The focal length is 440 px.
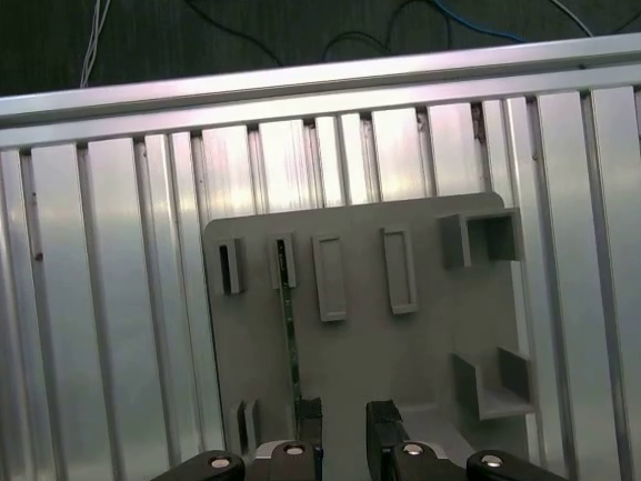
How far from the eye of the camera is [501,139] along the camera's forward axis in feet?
1.026

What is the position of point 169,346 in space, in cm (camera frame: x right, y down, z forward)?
(-10.4, 7.3, 30.1)

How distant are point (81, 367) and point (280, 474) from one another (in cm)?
25.4

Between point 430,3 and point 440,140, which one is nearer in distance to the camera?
point 440,140

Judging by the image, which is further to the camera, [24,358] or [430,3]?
[430,3]

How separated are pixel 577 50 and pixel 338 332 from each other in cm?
26.0

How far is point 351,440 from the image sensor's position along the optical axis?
0.295 metres

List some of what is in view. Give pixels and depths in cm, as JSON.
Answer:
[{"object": "tray", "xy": [363, 354], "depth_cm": 29.7}]

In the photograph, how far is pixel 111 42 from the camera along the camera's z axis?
1.143 m

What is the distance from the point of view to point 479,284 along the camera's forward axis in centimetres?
30.1

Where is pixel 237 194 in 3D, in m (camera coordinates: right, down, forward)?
(-0.058, -0.031, 0.306)

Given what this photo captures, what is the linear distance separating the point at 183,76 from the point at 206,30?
13.2 centimetres

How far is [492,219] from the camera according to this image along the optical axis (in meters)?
0.289

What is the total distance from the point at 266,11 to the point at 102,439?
1.125 m

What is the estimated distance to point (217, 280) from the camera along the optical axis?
27.8cm

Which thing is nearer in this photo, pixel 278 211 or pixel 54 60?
pixel 278 211

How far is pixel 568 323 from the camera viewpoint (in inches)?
12.18

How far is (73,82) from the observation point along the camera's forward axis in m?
1.140
